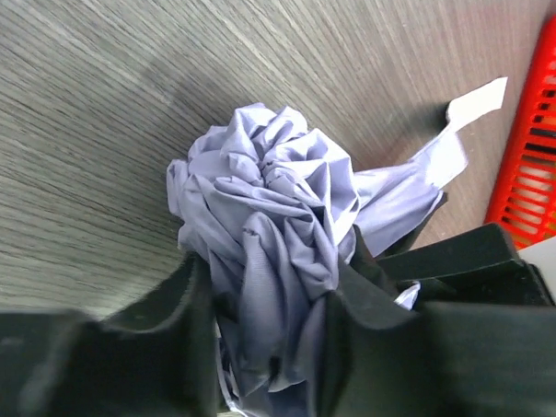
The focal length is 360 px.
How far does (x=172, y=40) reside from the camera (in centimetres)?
11.7

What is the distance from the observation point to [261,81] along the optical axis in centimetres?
14.8

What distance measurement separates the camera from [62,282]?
0.389 feet

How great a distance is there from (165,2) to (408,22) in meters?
0.152

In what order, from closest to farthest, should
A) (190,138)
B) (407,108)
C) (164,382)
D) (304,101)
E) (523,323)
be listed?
(523,323), (164,382), (190,138), (304,101), (407,108)

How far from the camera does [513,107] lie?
0.405 metres

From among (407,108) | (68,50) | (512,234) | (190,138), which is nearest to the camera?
(68,50)

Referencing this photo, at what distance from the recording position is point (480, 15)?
268 millimetres

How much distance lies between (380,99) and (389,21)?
4.2 cm

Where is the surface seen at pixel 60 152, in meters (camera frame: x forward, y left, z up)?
(0.105, 0.064, 0.017)

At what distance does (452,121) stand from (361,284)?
0.245 meters

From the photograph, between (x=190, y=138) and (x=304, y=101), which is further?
(x=304, y=101)

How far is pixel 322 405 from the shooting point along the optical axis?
0.102 m

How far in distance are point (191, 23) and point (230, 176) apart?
5.4cm

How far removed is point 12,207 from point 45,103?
1.22 inches

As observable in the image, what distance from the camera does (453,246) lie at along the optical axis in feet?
0.559

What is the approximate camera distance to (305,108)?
0.172 metres

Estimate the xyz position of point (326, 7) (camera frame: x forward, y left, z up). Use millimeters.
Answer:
(159, -21, 89)

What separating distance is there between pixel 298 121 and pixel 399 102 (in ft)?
0.407

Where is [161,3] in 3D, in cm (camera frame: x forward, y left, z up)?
(11.1, 3.6, 6.4)

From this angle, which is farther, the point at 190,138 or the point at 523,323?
the point at 190,138

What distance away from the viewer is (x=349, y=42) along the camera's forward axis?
17.7 cm
